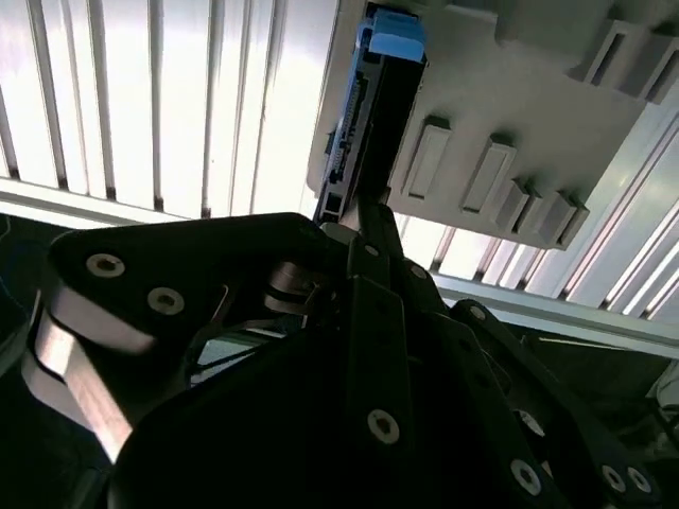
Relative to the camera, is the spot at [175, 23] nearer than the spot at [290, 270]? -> No.
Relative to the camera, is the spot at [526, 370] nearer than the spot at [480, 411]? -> No.
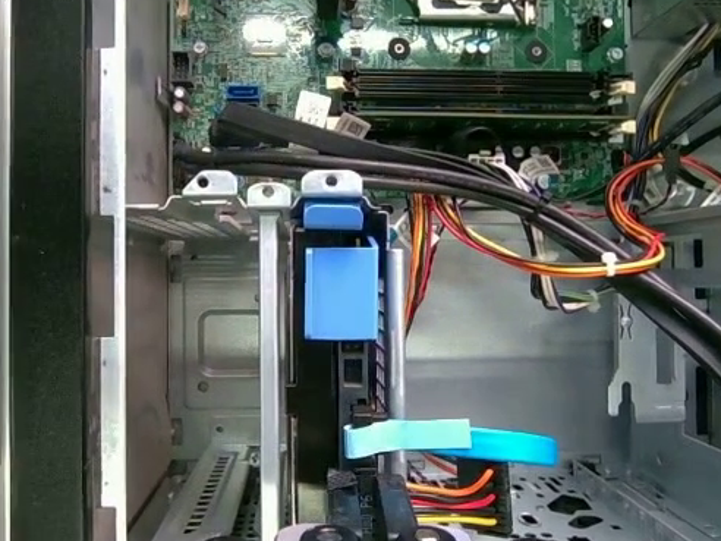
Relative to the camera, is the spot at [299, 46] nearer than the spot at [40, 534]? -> No.
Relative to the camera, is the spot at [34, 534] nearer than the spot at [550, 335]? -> Yes.
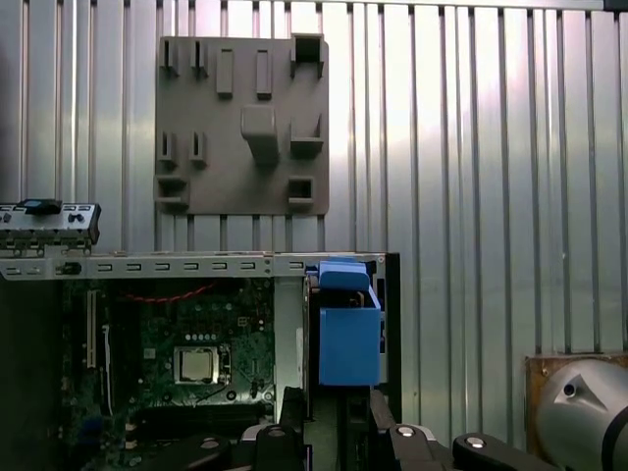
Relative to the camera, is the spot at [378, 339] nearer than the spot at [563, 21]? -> Yes.
